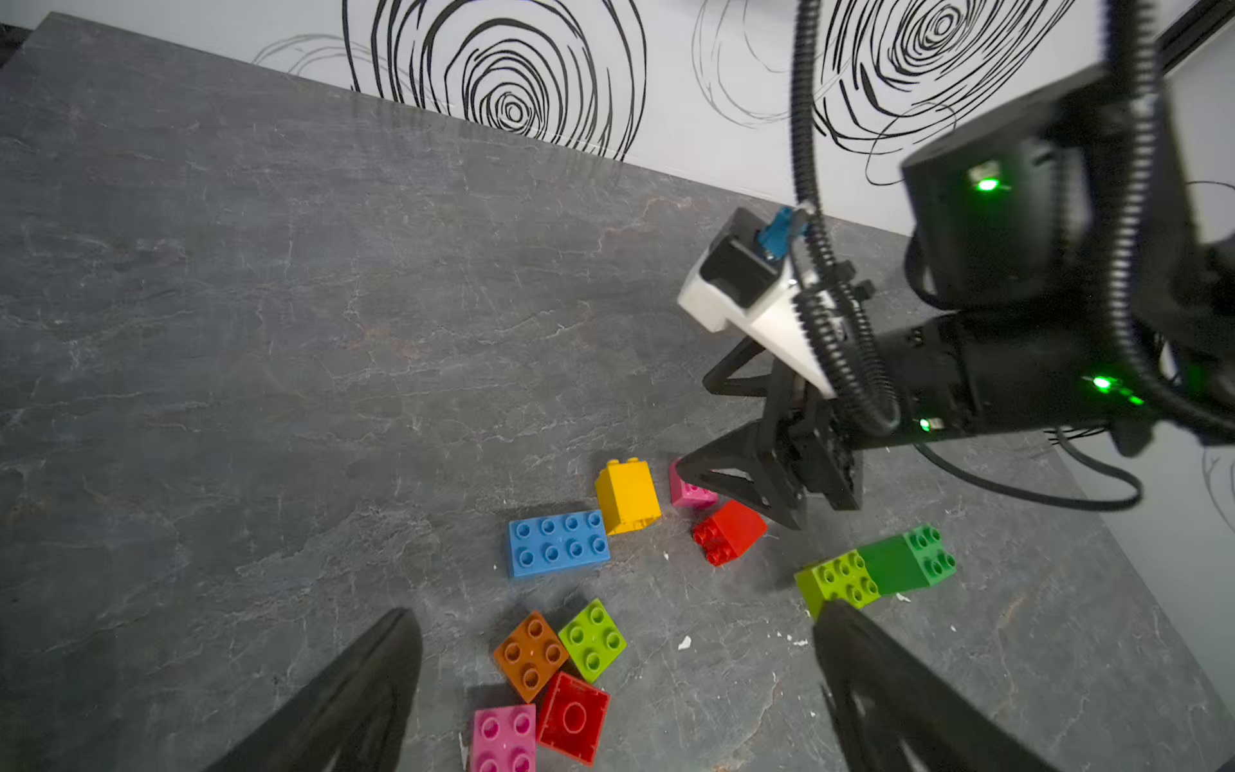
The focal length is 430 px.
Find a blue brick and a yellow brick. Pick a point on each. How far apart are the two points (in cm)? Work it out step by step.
Blue brick: at (559, 542), depth: about 27.9 cm
Yellow brick: at (624, 484), depth: about 30.2 cm
Gap in the image plane: about 5.2 cm
Depth gap = 30.2 - 27.9 = 2.3 cm
Distance = sqrt(gap in the image plane^2 + depth gap^2) = sqrt(5.2^2 + 2.3^2) = 5.7 cm
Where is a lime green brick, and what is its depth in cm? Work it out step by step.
Position in the image: (833, 580)
Edge pixels: (803, 597), (869, 574)
Size in the image = sqrt((869 - 803)^2 + (597 - 574)^2) = 70 px
Real size: about 5.1 cm
Distance from the camera = focal length * real size / size in the image = 430 * 5.1 / 70 = 31.3 cm
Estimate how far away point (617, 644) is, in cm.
25.9
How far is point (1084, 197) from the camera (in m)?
0.145
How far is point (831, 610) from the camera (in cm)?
8.8
